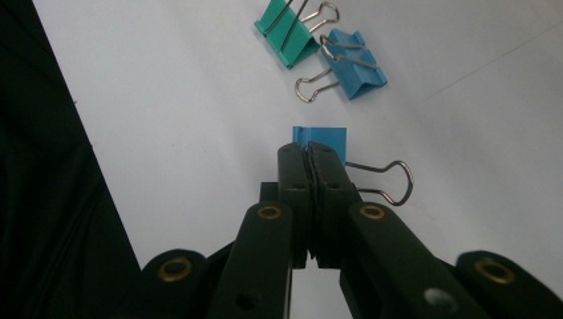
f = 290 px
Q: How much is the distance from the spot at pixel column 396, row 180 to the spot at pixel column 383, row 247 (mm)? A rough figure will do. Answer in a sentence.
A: The 3D distance between the spot at pixel column 396, row 180 and the spot at pixel column 383, row 247 comes to 129 mm.
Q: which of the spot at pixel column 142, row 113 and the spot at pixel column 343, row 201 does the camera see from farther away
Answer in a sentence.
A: Between the spot at pixel column 142, row 113 and the spot at pixel column 343, row 201, the more distant from the lens is the spot at pixel column 142, row 113.
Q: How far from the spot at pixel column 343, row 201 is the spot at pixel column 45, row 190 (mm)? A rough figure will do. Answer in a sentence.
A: Between the spot at pixel column 45, row 190 and the spot at pixel column 343, row 201, the distance is 274 mm.
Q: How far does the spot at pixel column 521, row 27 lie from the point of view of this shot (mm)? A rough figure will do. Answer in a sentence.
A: The depth of the spot at pixel column 521, row 27 is 195 mm.
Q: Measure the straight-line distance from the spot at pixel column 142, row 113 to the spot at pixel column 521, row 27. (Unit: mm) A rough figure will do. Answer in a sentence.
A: The real-world distance between the spot at pixel column 142, row 113 and the spot at pixel column 521, row 27 is approximately 265 mm.
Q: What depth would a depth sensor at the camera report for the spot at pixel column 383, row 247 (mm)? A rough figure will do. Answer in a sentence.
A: The distance between the lens and the spot at pixel column 383, row 247 is 62 mm.
